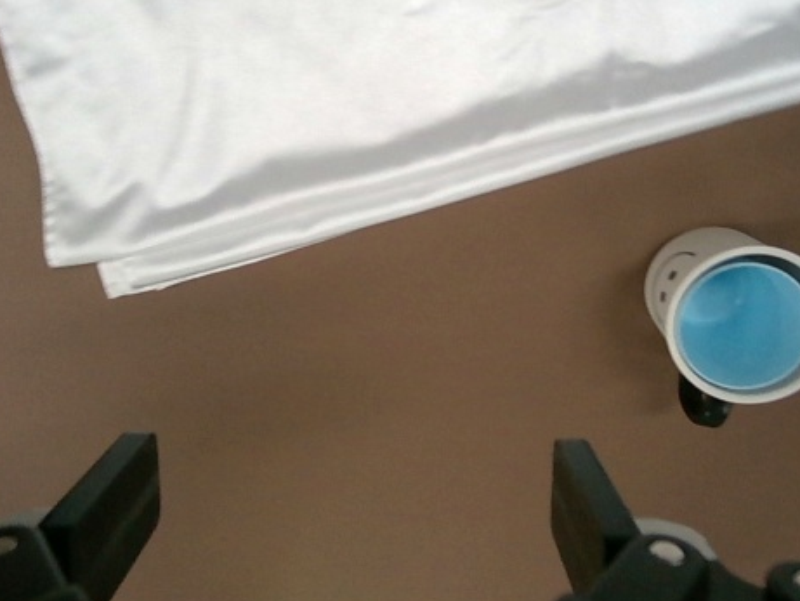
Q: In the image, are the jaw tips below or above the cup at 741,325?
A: Below.
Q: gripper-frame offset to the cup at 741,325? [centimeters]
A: Right by 23.5 cm, down by 3.4 cm, forward by 27.4 cm.
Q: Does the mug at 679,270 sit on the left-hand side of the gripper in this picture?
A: Nope.
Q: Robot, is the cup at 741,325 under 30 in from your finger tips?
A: Yep.
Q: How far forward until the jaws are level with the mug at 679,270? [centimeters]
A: About 24.4 cm.
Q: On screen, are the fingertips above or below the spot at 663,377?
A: Below.
